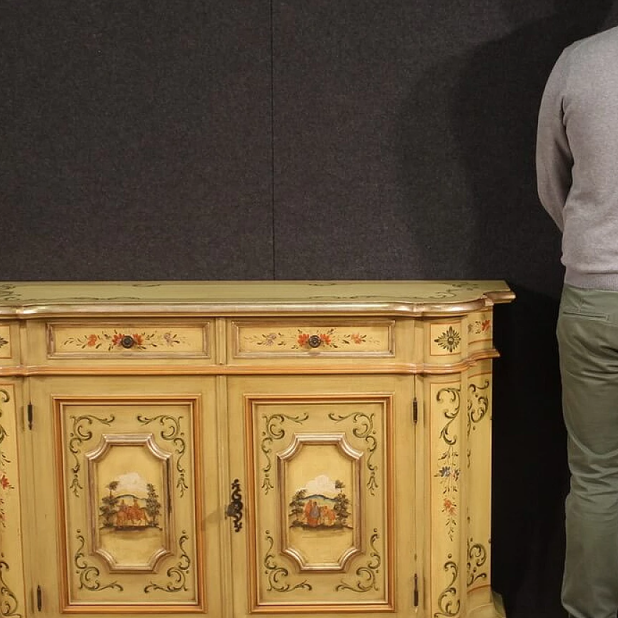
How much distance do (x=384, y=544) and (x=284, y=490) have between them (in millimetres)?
283

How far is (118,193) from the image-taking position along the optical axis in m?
3.08

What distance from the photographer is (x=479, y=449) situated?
2.92 m

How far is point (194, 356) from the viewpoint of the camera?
2.77m

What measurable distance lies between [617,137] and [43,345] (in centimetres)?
144

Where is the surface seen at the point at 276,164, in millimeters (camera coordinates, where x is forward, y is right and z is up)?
(3054, -88, 388)

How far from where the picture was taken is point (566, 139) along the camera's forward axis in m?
2.66

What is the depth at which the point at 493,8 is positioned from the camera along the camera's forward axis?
2.98 metres

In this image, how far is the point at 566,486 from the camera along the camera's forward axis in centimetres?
314

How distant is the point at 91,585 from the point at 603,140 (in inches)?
65.3

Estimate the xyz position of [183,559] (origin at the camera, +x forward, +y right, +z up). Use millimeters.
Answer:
(2861, -314, -626)

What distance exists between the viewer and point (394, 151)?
3.04m

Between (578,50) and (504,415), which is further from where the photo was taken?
(504,415)

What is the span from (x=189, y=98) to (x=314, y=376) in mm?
843

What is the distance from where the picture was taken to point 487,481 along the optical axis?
9.65 ft

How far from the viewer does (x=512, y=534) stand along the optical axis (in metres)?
3.17

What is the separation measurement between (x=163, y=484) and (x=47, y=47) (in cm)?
120

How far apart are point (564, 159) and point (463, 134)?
387mm

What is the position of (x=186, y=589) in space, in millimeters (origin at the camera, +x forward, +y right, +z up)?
(2877, -307, -705)
